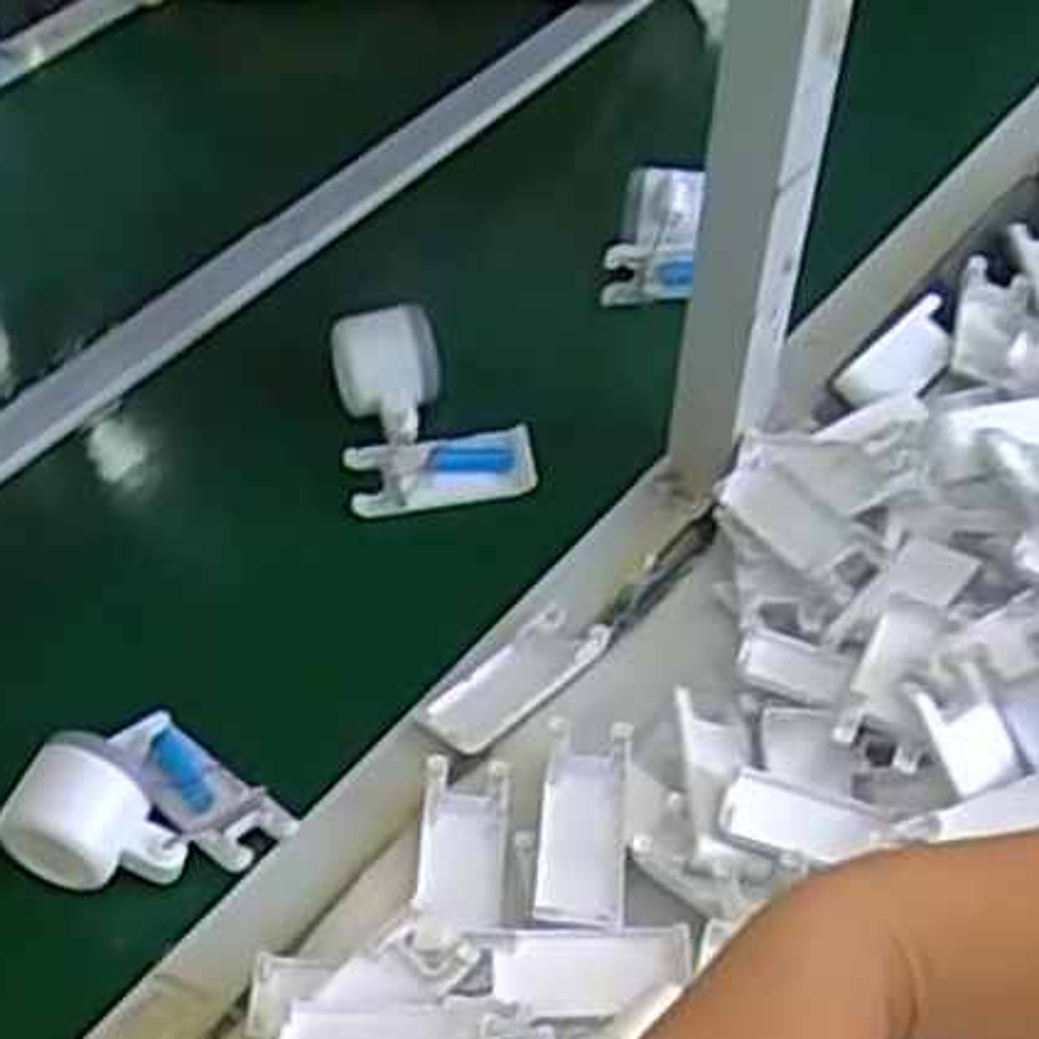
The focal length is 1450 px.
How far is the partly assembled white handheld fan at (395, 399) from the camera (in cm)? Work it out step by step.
Edges: (412, 304), (445, 511)
Physical size ≈ 12.4 cm
Size in the image = √((445 − 412)² + (511 − 304)²) = 210 px
Distance from the camera = focal length × physical size ÷ size in the image = 1450 × 12.4 ÷ 210 = 85.6 cm
